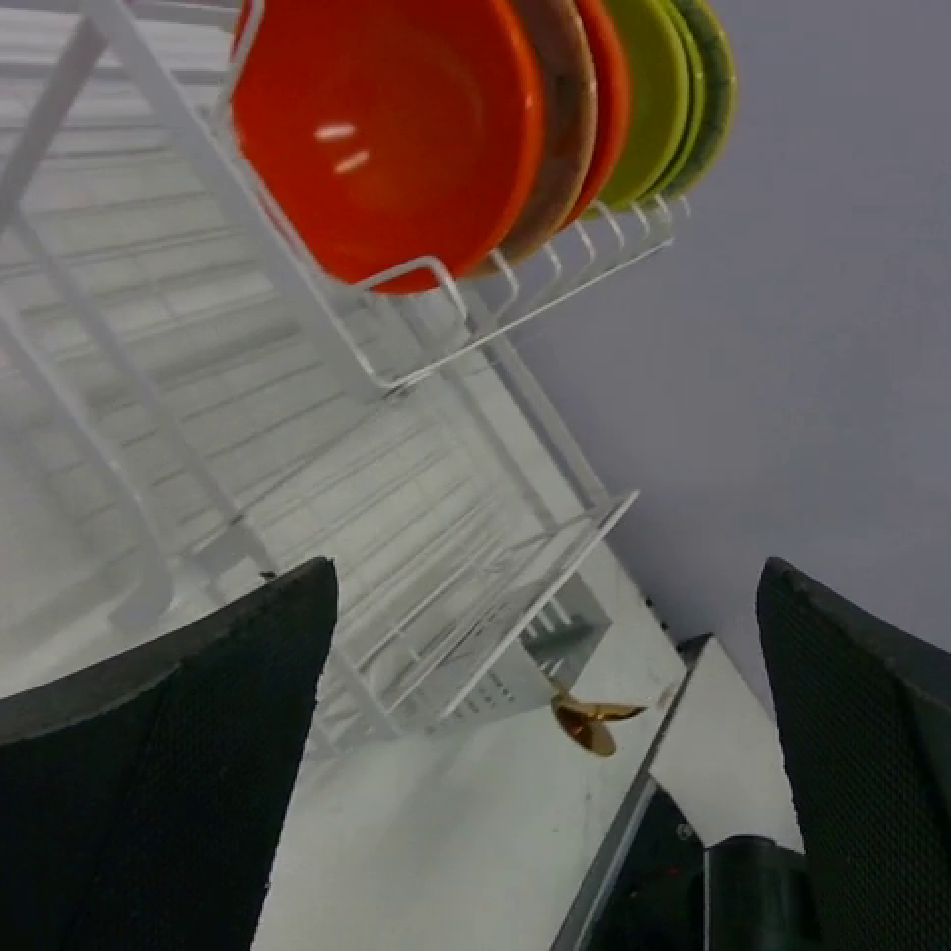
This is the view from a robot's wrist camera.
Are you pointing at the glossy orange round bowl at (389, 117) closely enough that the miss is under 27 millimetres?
nope
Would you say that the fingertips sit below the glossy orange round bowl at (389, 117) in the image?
yep
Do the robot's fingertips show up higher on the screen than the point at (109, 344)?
nope
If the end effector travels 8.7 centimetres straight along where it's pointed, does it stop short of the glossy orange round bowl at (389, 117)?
yep
